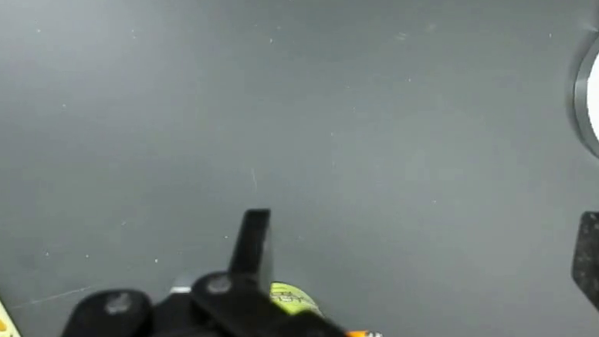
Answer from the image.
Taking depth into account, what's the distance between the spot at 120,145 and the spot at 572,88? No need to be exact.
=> That's roughly 408 mm.
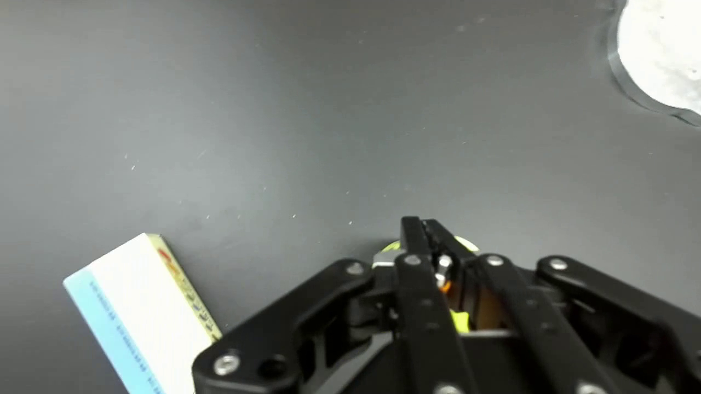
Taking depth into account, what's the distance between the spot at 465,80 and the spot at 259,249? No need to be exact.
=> That's roughly 284 mm.
